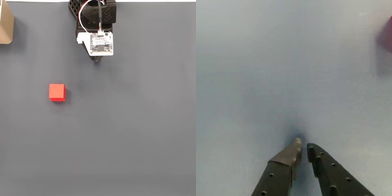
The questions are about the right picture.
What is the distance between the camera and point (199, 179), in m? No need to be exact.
roughly 0.13 m

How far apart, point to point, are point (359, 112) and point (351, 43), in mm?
roughly 57 mm

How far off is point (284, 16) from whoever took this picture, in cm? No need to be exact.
roughly 14 cm

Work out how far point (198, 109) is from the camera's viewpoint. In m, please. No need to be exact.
roughly 0.14 m

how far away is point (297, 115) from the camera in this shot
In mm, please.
roughly 137 mm

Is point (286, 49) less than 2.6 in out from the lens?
no

